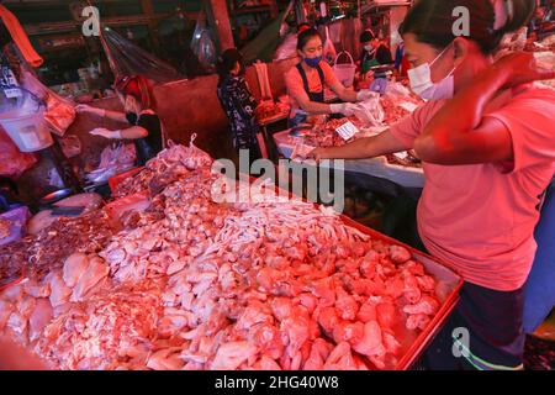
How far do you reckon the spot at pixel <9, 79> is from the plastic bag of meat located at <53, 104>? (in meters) 0.26 meters
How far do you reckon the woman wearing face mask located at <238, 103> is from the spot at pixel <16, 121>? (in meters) 1.29 meters
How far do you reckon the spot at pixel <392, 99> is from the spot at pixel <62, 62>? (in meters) 3.29 meters
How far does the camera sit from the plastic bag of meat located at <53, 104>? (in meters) 2.12 meters
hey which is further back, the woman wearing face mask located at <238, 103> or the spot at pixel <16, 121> the woman wearing face mask located at <238, 103>
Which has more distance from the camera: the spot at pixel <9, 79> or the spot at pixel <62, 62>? the spot at pixel <62, 62>
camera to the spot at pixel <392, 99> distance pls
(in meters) 2.12 meters
